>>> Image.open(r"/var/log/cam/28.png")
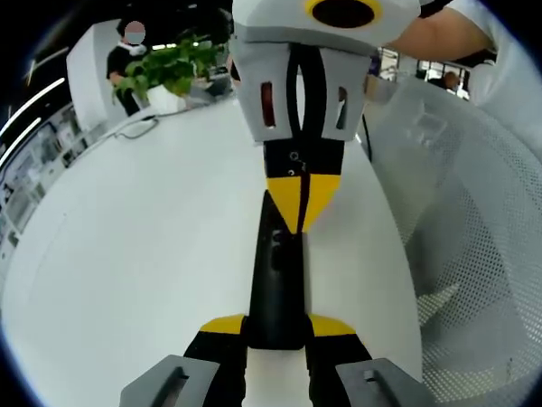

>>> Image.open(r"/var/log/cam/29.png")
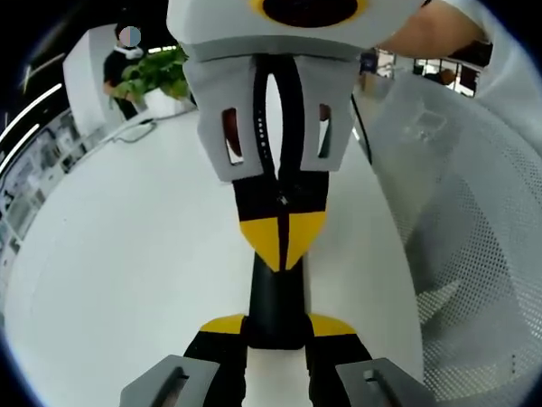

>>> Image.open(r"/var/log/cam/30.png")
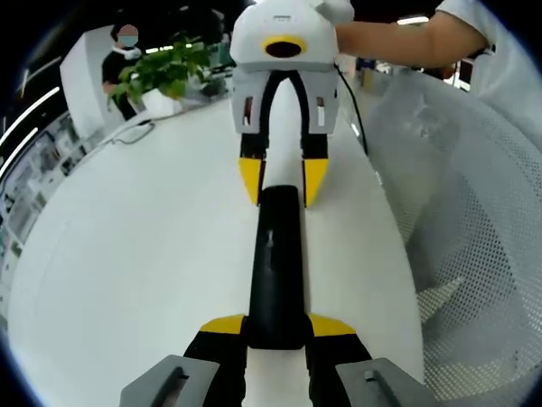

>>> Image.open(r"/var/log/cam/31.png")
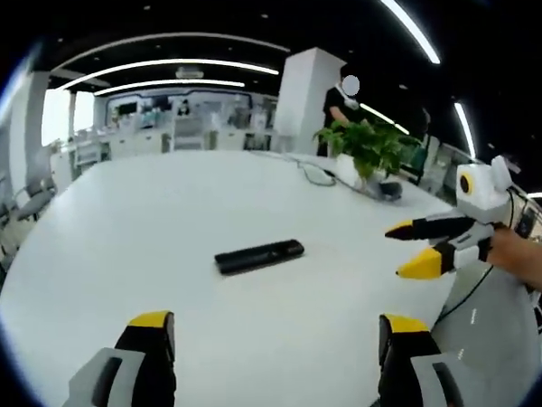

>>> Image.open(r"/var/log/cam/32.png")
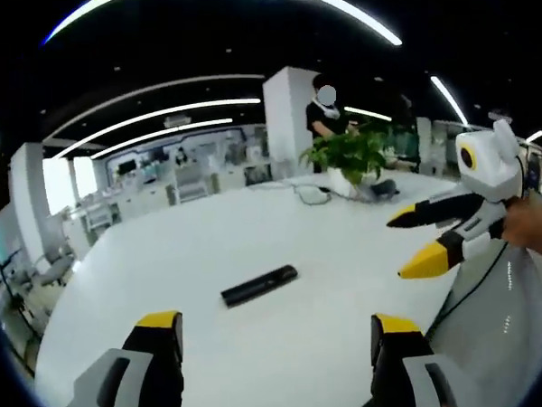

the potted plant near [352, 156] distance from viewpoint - 67.7 cm
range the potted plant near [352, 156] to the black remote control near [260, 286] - 59.0 cm
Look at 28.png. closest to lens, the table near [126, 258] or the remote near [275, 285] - the remote
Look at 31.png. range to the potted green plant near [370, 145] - 62.6 cm
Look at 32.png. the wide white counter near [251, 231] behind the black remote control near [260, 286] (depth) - 25.7 cm
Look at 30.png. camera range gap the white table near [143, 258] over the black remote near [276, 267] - 3.6 cm
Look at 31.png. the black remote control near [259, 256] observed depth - 28.8 cm
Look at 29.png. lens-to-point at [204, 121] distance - 7.7 cm
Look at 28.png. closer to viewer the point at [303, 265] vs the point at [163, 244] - the point at [303, 265]
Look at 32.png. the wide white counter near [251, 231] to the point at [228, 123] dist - 453.5 cm
